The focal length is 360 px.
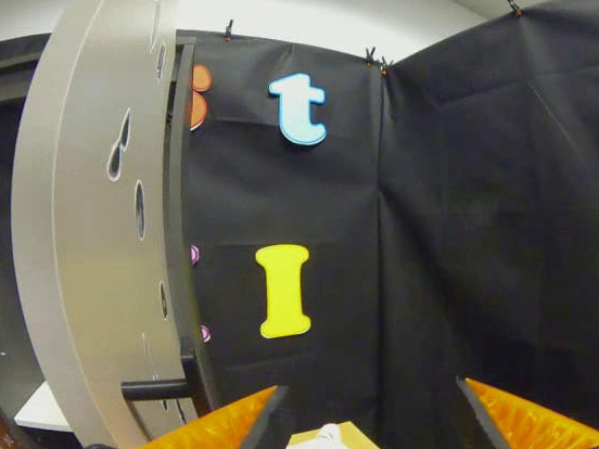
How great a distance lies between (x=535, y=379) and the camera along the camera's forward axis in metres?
0.621

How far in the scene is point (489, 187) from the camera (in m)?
0.784

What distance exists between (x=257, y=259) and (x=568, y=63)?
1007mm

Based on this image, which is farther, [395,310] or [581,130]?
[395,310]

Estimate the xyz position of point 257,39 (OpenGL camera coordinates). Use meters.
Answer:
(-0.171, 0.704, -1.039)

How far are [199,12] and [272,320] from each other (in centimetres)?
121.8

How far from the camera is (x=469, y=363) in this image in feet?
2.902

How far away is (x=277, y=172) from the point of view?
43.27 inches

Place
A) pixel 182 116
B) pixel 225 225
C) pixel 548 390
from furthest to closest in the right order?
pixel 225 225 → pixel 548 390 → pixel 182 116

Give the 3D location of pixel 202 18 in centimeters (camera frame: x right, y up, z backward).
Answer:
(-37.2, 79.3, -99.1)

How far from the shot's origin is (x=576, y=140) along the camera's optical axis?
1.674 ft

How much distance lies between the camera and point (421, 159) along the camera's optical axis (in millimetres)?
1094

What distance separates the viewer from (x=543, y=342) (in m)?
0.611

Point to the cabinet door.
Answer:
(96, 194)

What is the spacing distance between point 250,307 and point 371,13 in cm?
144.5

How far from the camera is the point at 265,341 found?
3.591 feet

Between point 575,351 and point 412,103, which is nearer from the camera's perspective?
point 575,351

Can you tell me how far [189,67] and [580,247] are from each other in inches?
29.58
